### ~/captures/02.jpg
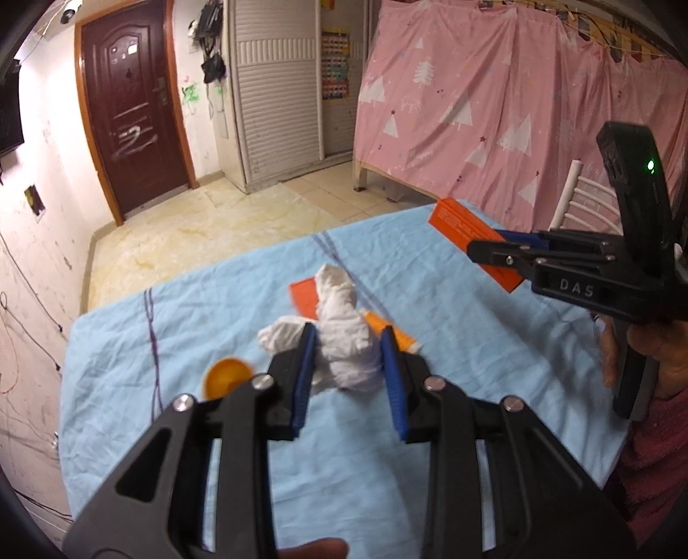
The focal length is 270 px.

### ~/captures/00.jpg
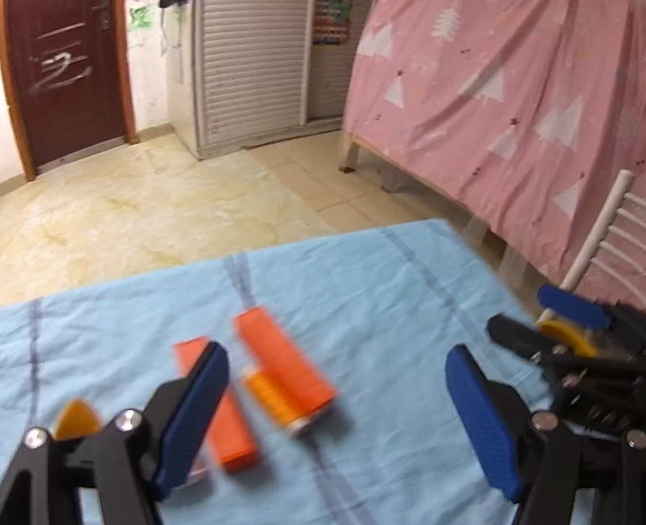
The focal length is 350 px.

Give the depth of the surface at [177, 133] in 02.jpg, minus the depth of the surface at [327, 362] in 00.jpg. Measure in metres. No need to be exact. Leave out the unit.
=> 1.5
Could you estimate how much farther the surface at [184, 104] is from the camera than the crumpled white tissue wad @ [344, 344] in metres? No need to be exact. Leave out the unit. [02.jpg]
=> 1.5
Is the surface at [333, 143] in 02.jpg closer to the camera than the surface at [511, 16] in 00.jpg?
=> no
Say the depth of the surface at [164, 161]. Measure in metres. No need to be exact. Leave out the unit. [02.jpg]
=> 1.8
